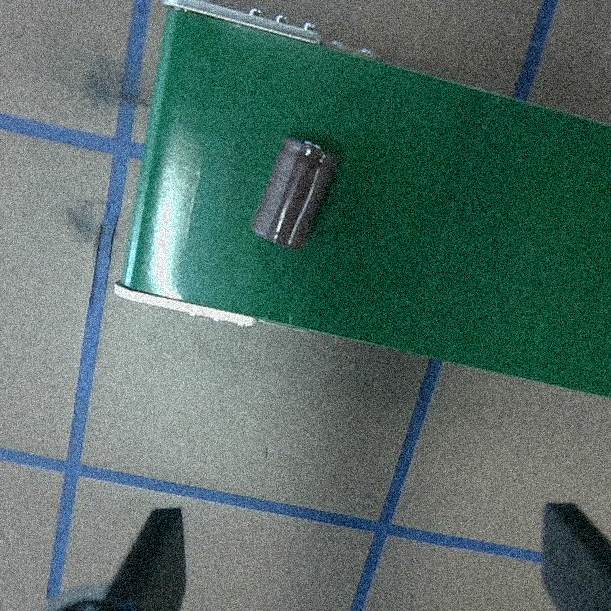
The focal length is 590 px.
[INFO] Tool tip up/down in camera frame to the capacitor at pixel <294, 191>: up
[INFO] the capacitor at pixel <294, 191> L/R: left
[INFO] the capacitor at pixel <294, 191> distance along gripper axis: 6 inches
